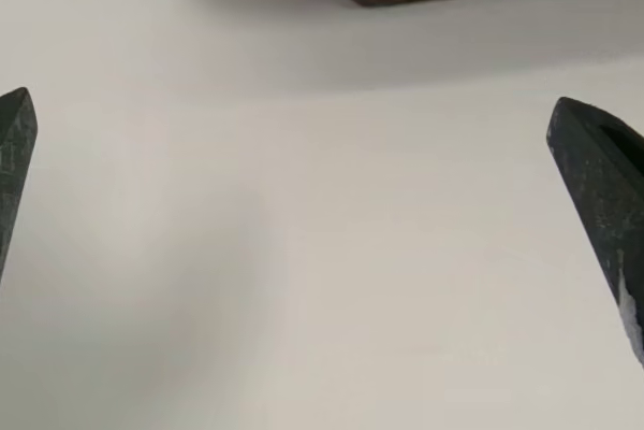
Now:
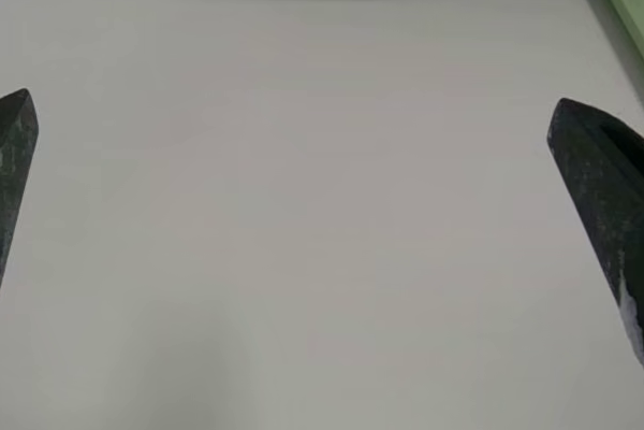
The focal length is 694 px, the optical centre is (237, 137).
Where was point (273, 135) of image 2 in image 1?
[312, 322]
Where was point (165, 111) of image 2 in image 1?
[185, 287]
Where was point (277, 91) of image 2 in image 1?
[313, 249]
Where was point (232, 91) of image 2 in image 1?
[260, 252]
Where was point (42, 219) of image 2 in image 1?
out of view
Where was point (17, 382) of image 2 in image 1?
out of view
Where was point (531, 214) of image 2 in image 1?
out of view
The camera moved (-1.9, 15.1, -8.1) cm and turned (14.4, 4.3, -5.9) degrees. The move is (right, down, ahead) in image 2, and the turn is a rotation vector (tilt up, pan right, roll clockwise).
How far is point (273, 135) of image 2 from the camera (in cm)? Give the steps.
Match in image 1: (312, 322)
Lens distortion: small
Without the rotation = (312, 322) rotated by (-14.4, -4.3, 5.9) degrees = (234, 530)
Parallax in y = 530 - 135 = 395 px
Pixels from centre = 530 - 137 = 393 px
Depth = (focal length * move down - pixels from centre * move ahead) / parallax = (694 * 15.1 - 393 * (-8.1)) / 395 = (10479.4 - (-3183.3)) / 395 = 13662.7 / 395 = 34.6 cm
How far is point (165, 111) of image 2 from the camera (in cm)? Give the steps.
Match in image 1: (185, 287)
Lens distortion: small
Without the rotation = (185, 287) rotated by (-14.4, -4.3, 5.9) degrees = (98, 477)
Parallax in y = 477 - 111 = 366 px
Pixels from centre = 477 - 137 = 340 px
Depth = (focal length * move down - pixels from centre * move ahead) / parallax = (694 * 15.1 - 340 * (-8.1)) / 366 = (10479.4 - (-2754)) / 366 = 13233.4 / 366 = 36.2 cm
